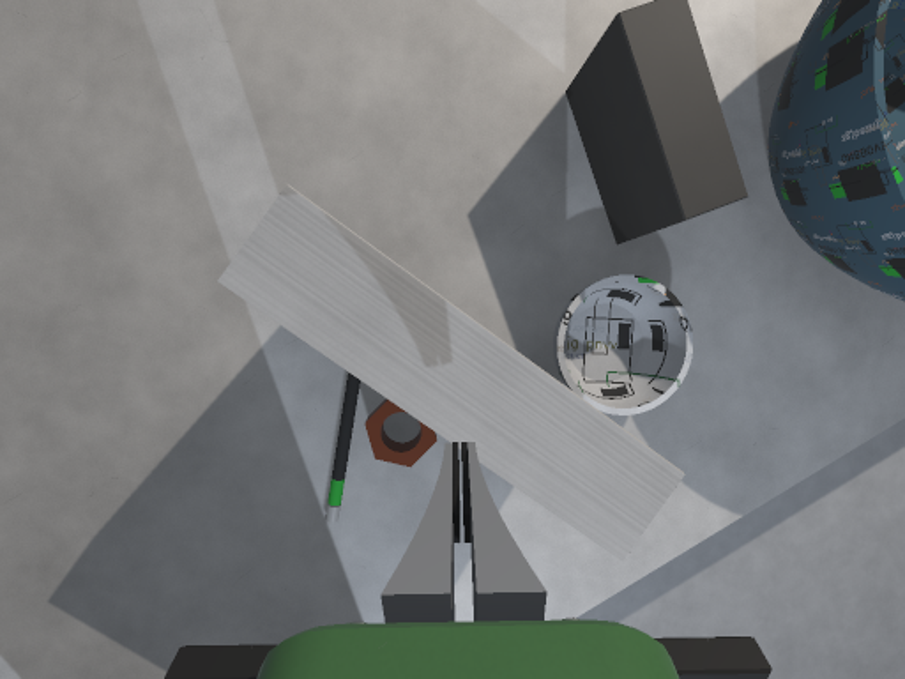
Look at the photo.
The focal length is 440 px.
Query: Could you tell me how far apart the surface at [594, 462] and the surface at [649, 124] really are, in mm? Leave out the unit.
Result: 164
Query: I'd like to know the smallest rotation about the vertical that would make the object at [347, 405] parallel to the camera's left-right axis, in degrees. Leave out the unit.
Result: 81
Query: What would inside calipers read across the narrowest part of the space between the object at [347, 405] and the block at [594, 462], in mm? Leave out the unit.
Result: 5
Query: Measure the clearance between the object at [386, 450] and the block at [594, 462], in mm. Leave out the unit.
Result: 11
